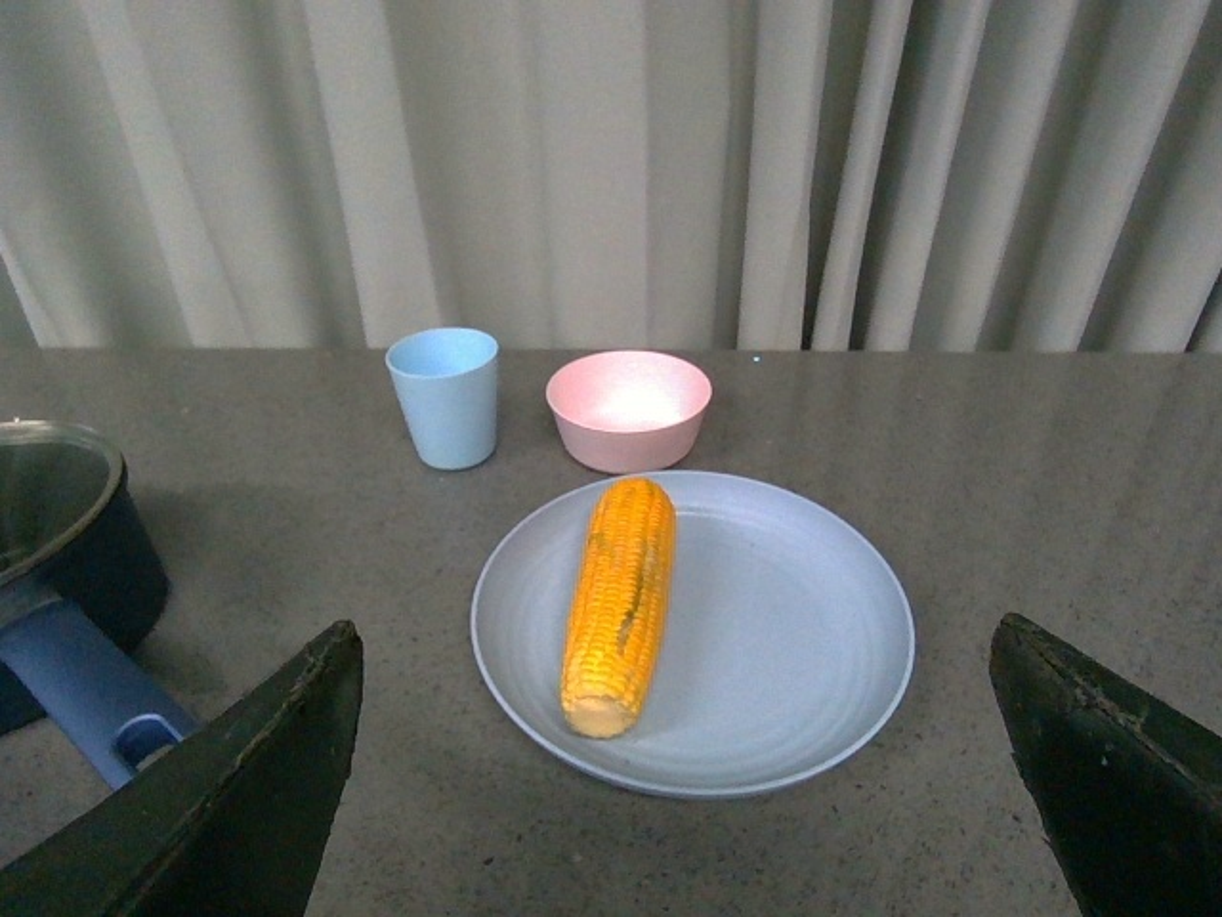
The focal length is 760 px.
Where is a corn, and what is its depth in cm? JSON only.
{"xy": [621, 602], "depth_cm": 36.7}
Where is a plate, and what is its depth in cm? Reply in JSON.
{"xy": [802, 633], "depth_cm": 40.8}
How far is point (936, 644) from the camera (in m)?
0.408
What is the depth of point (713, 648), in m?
0.400
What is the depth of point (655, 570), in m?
0.394
